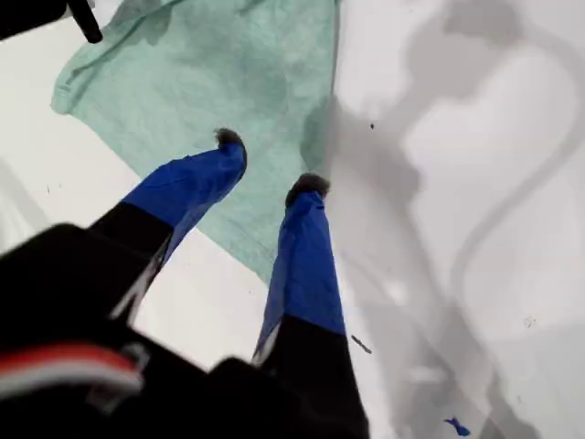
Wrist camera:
What distance separates the spot at pixel (260, 204) from the spot at pixel (162, 106), in millimeters? Roughly is fine. Leave out the unit.
112
The spot at pixel (411, 180) is less than 200 millimetres from camera, true? Yes or no?
no
For my depth test, please say which of the spot at pixel (162, 106) and the spot at pixel (425, 187) is the farther object.
spot at pixel (162, 106)
camera distance: the spot at pixel (502, 184) less than the spot at pixel (260, 204)? Yes or no?
yes
what depth is the spot at pixel (456, 293) at
Measure in millimeters. Roughly is fine. Leave out the unit.
258
Measure the straight-line distance from the spot at pixel (502, 184) to the spot at pixel (411, 180). Measure in millimeters. Roughly is fine. Leave out the unit.
46
depth of the spot at pixel (500, 357)
Measure in millimeters. Roughly is fine. Leave out the unit.
255
